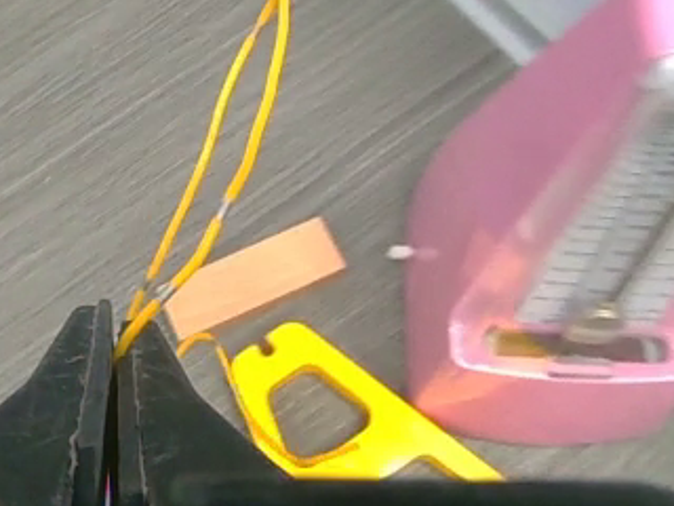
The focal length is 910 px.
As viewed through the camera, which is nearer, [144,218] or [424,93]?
[144,218]

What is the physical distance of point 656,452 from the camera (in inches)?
14.85

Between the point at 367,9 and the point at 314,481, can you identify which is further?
the point at 367,9

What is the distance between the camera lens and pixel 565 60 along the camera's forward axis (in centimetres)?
24.6

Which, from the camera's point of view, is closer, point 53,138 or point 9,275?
point 9,275

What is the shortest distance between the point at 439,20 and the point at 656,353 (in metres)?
0.196

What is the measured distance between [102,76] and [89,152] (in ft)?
0.134

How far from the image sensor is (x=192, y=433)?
0.307ft

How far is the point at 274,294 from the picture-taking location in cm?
37.7

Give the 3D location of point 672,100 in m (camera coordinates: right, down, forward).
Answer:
(0.069, -0.033, 0.212)

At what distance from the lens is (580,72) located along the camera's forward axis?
0.237 metres

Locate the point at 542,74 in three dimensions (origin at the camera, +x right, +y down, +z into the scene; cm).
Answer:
(5.2, -4.7, 25.8)

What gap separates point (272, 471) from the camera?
0.087 meters

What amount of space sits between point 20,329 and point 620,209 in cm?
24.7

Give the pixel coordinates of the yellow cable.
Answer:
(224,138)

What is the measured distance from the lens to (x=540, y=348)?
0.317 metres

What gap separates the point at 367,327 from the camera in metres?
0.387

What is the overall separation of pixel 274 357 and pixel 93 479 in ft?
0.921
